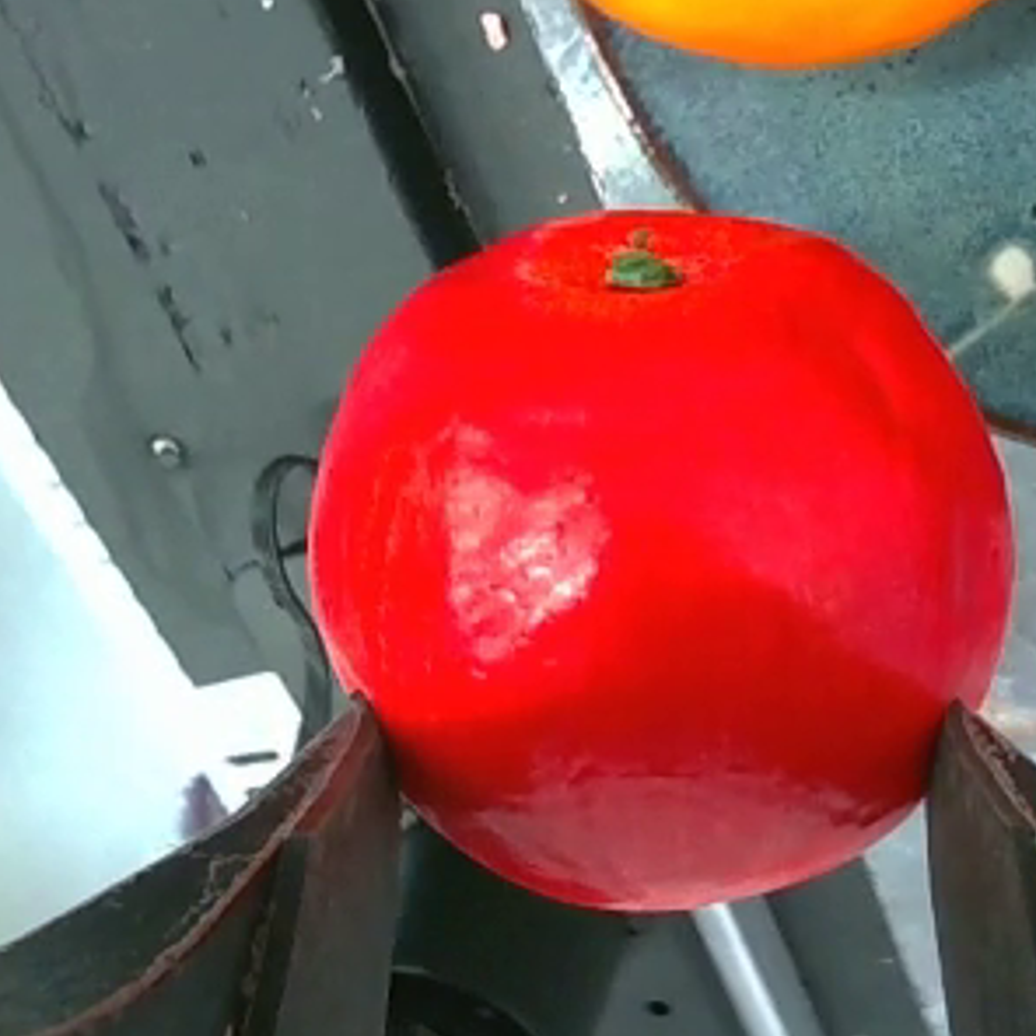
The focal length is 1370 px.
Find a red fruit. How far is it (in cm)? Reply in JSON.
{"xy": [663, 554], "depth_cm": 11.9}
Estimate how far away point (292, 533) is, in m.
0.307
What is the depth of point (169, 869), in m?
0.101
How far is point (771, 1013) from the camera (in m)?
0.367
